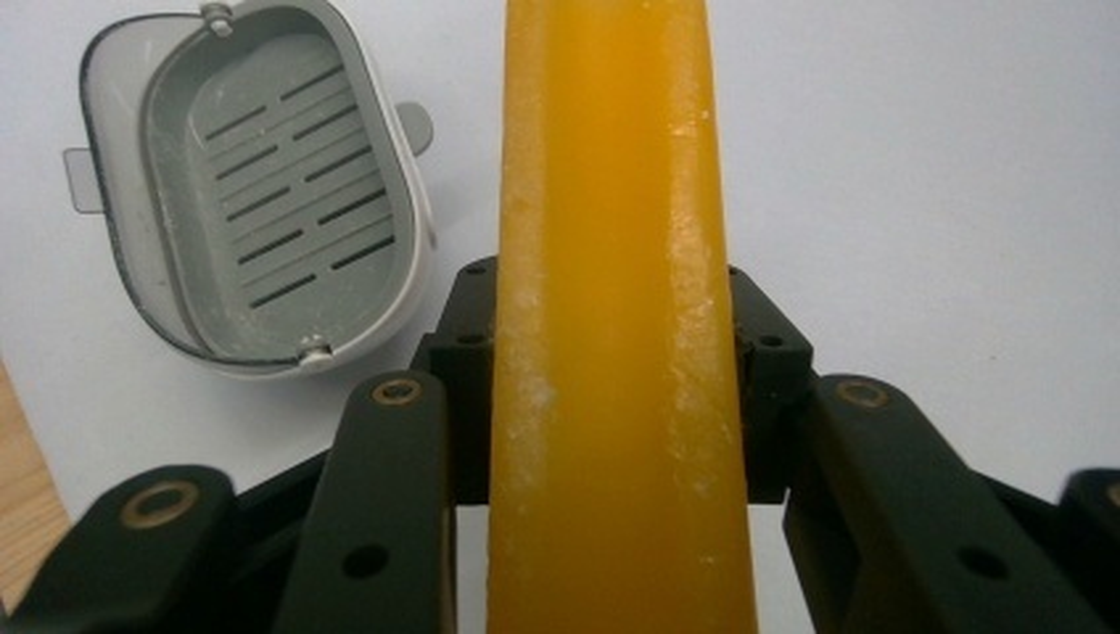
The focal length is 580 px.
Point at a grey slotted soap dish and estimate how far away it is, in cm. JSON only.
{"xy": [270, 228], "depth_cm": 18.9}
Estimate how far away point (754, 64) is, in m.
0.249
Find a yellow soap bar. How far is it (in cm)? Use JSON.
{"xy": [619, 537], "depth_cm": 6.9}
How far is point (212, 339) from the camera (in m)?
0.174
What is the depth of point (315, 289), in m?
0.183
